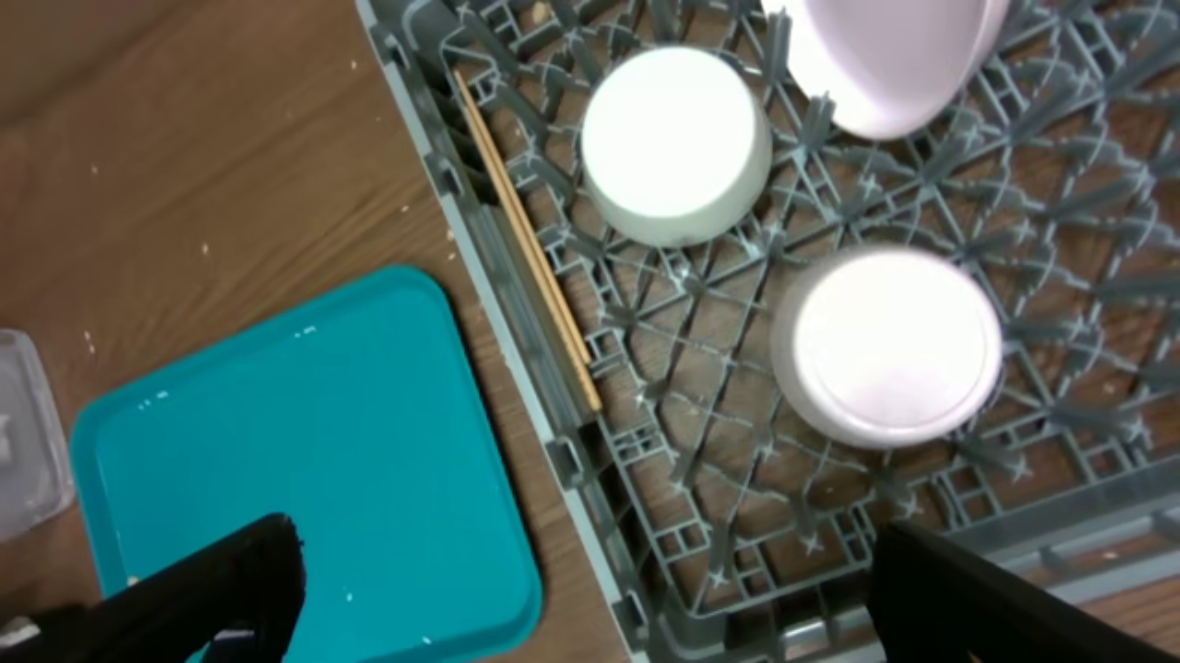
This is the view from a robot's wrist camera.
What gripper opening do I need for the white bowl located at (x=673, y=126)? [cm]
10.6 centimeters
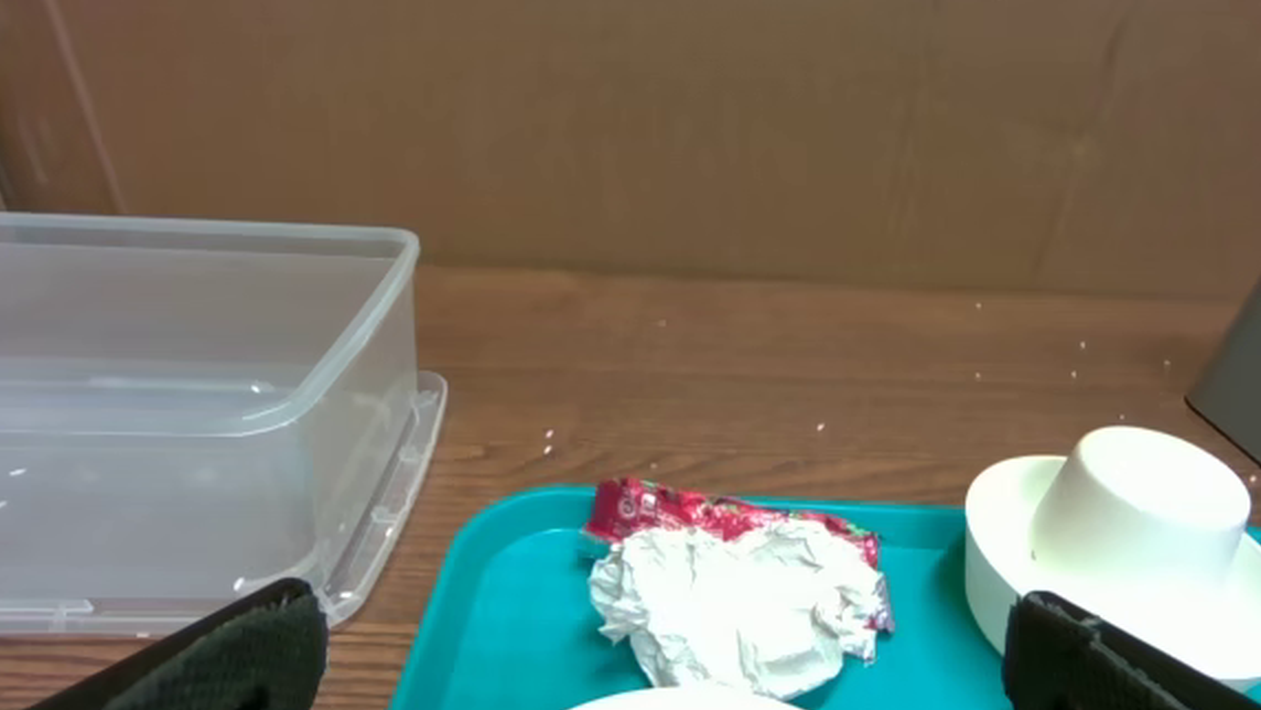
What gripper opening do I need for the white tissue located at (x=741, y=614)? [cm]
5.2 centimeters
